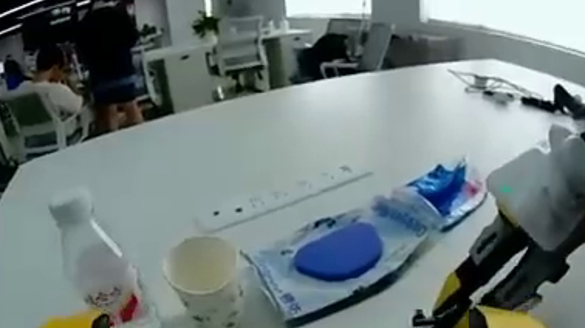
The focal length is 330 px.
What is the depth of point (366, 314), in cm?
29.3
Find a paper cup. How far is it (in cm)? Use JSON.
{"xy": [200, 266], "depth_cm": 29.3}
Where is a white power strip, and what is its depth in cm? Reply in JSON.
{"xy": [234, 212], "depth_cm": 46.8}
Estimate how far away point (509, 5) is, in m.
1.682
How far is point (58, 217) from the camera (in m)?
0.188
